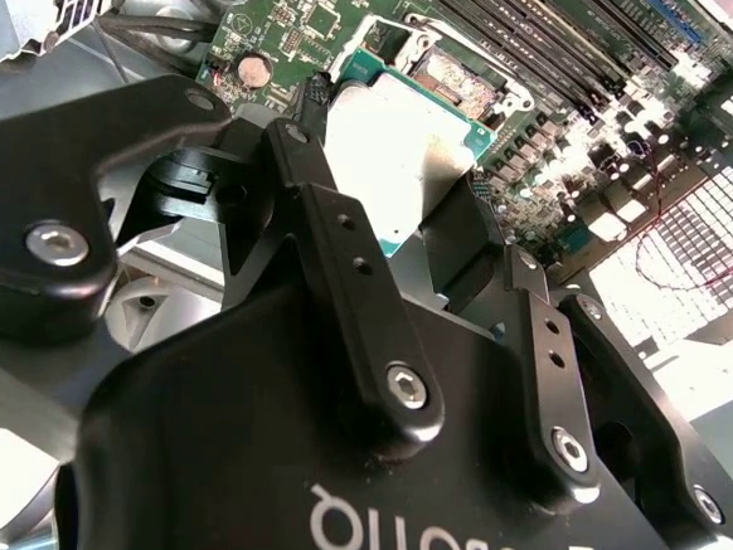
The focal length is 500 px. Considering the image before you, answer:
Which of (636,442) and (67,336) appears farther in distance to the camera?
(636,442)

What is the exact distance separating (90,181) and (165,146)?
2.3 cm

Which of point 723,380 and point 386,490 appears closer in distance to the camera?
point 386,490

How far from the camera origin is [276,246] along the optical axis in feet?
0.338

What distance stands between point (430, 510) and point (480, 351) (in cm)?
3.8

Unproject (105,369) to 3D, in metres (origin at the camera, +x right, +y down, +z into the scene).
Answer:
(-0.037, 0.013, 0.070)

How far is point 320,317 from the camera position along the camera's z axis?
81 mm

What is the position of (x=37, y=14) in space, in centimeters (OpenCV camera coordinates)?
(-15.2, -12.0, 22.0)

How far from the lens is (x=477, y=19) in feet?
0.960

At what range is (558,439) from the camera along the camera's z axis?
3.14 inches

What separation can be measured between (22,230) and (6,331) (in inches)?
0.54

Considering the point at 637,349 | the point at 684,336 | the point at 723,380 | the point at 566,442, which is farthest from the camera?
the point at 723,380

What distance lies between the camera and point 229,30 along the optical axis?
0.979 ft

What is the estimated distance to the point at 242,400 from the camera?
0.066 meters

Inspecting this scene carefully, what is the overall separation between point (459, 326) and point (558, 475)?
3.5 cm

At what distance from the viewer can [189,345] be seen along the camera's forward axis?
69 millimetres

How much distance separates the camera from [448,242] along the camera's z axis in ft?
0.518

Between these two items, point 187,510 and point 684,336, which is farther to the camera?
point 684,336

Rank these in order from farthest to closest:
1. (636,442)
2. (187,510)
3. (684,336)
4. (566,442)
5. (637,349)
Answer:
(637,349)
(684,336)
(636,442)
(566,442)
(187,510)

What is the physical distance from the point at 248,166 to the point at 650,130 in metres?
0.324

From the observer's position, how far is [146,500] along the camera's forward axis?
0.053 metres

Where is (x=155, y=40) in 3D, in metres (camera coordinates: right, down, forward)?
(-0.139, -0.154, 0.318)

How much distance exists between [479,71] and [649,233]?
6.45 inches
